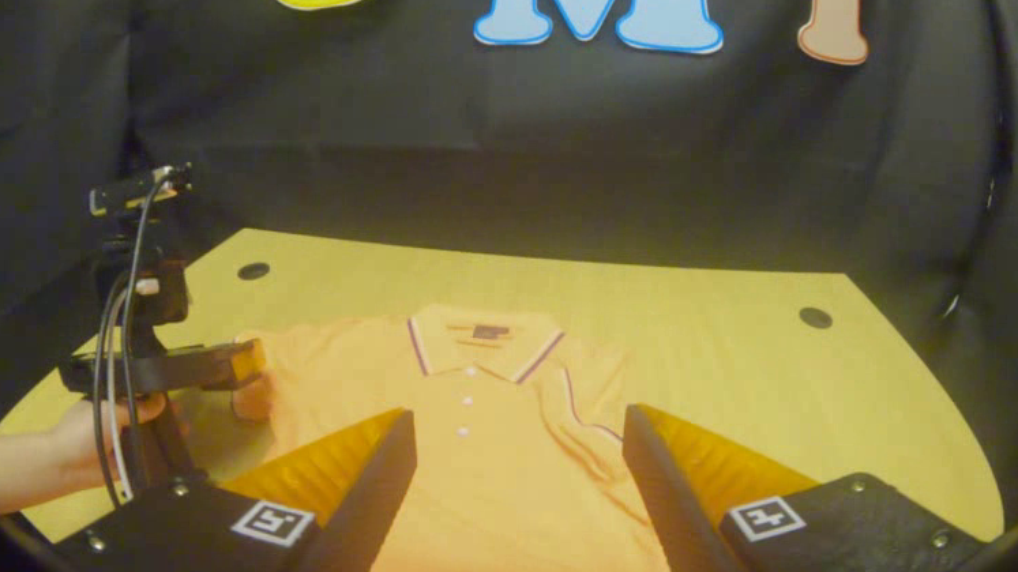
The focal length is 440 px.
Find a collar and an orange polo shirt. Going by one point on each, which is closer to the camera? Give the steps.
Collar: at (465, 337), depth ≈ 45.4 cm
Orange polo shirt: at (519, 541), depth ≈ 24.2 cm
Compare the depths: 24.2 < 45.4
Closer to the camera: orange polo shirt
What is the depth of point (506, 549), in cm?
23.5
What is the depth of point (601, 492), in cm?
28.1
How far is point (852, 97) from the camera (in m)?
0.51
